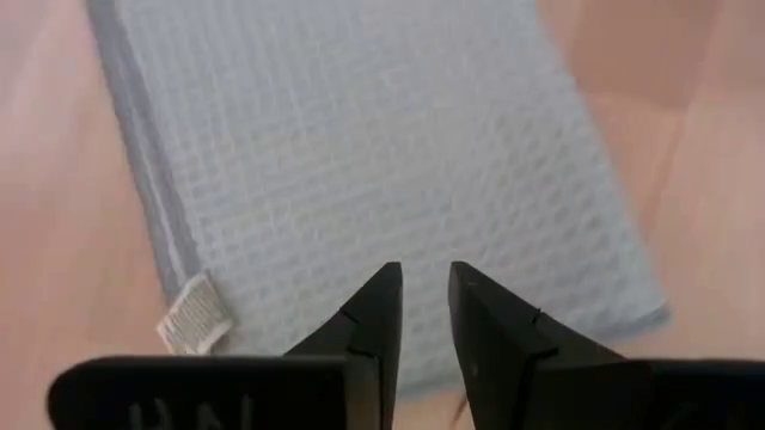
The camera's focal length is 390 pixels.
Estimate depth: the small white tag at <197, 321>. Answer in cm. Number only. 15.8
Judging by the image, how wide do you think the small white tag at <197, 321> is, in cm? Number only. 3.0
